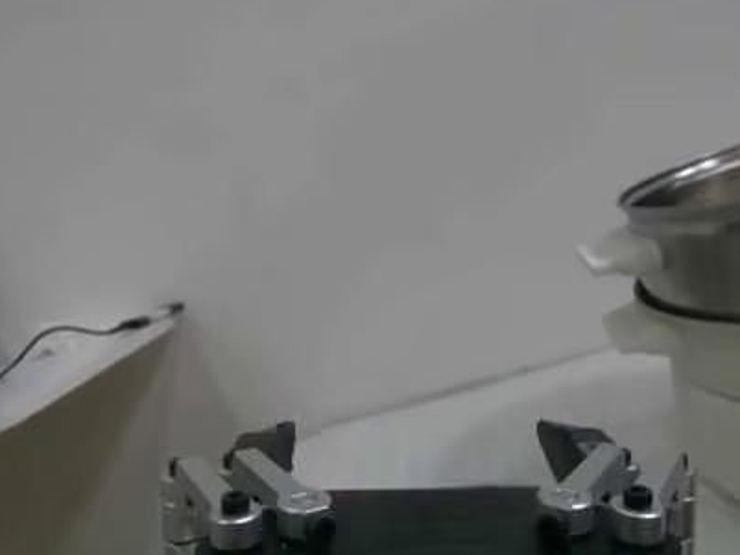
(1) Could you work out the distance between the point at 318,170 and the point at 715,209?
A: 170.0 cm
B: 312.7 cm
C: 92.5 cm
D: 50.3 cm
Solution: D
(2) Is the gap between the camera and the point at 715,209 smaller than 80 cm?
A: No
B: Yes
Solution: B
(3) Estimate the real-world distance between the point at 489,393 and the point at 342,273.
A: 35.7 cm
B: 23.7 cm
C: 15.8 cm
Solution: B
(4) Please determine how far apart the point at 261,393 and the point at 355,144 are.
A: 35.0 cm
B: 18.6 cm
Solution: A
